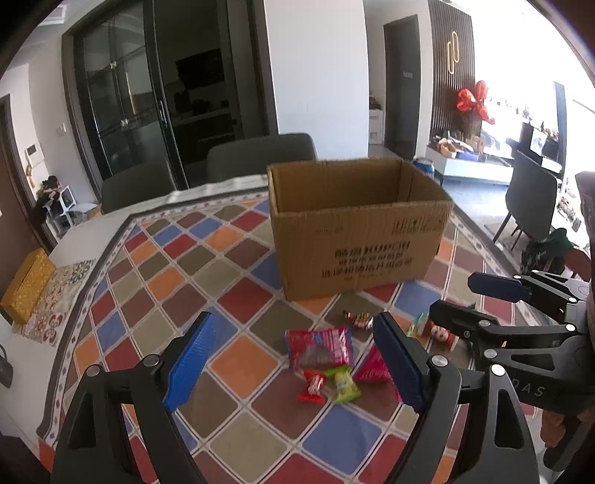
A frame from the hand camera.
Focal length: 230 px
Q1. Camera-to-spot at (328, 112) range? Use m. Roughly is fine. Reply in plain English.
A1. Around 1.2 m.

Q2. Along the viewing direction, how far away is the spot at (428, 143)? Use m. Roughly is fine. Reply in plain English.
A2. Close to 2.1 m.

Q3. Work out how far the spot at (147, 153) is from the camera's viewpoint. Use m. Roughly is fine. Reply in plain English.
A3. The camera is 1.3 m from the spot at (147, 153).

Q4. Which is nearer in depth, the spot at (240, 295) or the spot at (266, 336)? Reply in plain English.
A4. The spot at (266, 336) is closer to the camera.

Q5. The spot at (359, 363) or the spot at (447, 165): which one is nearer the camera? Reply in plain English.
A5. The spot at (359, 363), I think.

